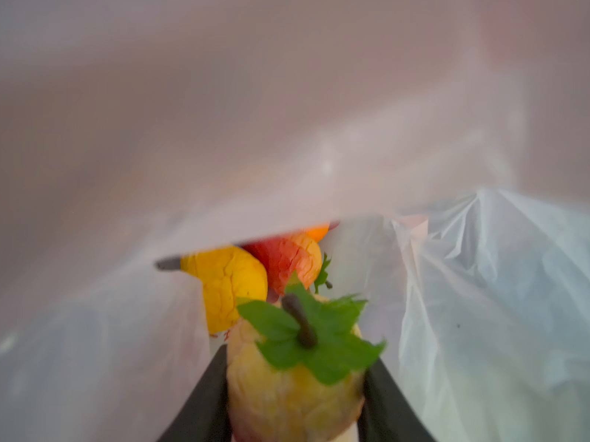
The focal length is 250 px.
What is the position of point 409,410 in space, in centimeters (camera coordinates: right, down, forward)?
(2.9, 4.6, 6.5)

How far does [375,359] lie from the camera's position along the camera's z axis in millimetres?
75

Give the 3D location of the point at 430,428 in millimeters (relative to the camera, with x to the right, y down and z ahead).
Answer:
(127, 183, 240)

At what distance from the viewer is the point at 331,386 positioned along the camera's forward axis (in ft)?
0.224

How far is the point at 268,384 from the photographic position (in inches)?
2.65

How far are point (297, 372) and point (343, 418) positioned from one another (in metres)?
0.017

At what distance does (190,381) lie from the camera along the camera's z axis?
0.187m

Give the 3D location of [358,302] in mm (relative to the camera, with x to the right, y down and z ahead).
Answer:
(22, 27, 89)

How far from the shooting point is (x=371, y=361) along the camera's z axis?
0.074 meters

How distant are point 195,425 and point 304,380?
0.093 feet

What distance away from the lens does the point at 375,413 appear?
0.070 m

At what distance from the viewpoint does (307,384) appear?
67 millimetres

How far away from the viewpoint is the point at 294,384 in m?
0.067

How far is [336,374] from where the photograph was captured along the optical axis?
68mm
